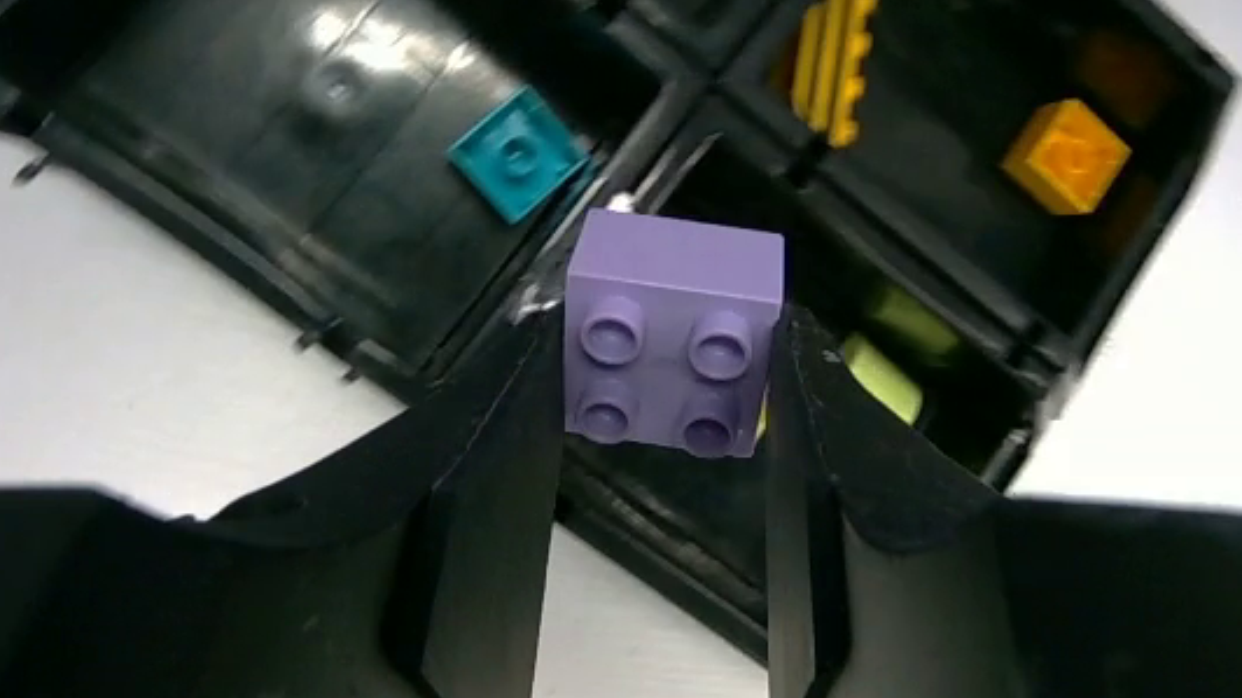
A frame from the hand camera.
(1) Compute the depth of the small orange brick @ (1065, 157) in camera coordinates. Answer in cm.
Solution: about 34.3 cm
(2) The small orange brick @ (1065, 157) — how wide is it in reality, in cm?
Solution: about 3.7 cm
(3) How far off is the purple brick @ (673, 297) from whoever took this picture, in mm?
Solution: about 129 mm
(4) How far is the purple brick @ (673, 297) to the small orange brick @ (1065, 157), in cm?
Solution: about 26.2 cm
